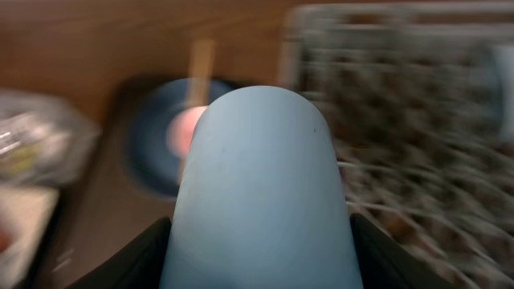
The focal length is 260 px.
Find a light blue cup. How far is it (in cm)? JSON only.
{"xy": [261, 185], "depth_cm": 7.6}
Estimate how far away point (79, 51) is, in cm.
58.7
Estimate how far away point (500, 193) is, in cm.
32.9
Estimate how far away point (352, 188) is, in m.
0.365
